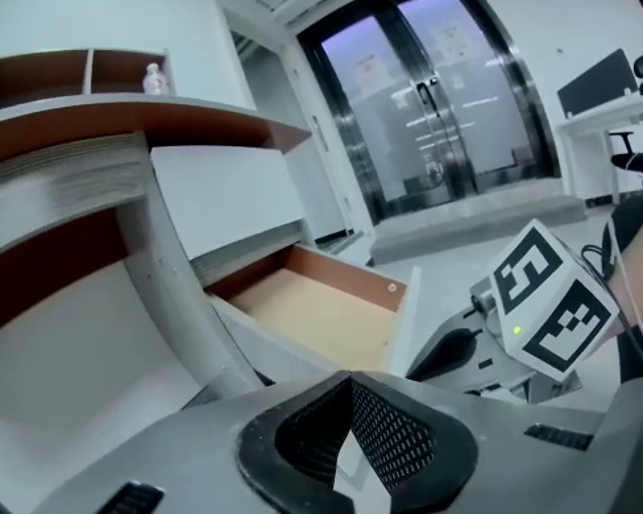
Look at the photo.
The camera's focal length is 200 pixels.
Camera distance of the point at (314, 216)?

Approximately 208.7 cm.

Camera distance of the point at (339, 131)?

Approximately 170.0 cm.

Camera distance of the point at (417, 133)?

Approximately 156.5 cm.

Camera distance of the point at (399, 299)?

Approximately 28.1 cm.

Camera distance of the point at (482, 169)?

Approximately 140.0 cm.

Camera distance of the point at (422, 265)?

Approximately 132.6 cm.

